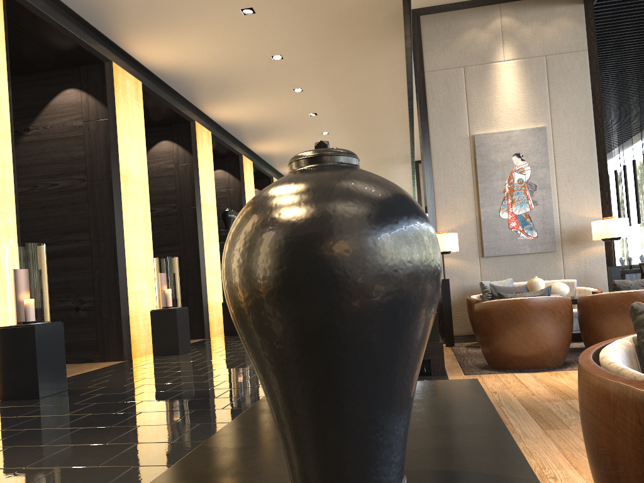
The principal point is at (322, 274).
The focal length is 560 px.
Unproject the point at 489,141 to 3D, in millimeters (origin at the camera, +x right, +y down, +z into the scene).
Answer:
(2035, -1611, 6761)

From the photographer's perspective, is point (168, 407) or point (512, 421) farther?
point (168, 407)

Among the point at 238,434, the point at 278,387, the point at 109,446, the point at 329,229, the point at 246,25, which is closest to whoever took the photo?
the point at 329,229

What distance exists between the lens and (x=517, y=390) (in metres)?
3.83

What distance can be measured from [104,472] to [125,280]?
17.8 ft

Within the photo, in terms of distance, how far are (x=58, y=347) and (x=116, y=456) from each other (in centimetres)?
272

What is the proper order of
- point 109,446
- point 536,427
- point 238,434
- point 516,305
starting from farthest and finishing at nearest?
point 516,305, point 109,446, point 536,427, point 238,434

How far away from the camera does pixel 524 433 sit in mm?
2785

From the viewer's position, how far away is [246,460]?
941 millimetres

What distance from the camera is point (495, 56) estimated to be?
6.80 m

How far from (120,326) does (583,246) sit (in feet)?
19.8

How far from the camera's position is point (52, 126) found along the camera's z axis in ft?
25.6

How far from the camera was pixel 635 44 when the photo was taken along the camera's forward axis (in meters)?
7.97

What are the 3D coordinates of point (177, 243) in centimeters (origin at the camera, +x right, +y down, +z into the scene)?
(-275, -59, 1061)

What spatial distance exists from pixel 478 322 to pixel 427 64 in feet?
12.3

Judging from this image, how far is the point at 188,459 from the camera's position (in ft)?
3.19

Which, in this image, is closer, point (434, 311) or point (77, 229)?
point (434, 311)

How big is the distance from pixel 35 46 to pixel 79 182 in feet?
5.78

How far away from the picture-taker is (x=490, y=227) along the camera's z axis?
22.1ft

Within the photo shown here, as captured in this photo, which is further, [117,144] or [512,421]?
[117,144]

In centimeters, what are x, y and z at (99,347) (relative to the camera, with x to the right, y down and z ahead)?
(-307, 100, 766)

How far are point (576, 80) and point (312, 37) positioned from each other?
361 centimetres

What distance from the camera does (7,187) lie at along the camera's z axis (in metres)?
5.58
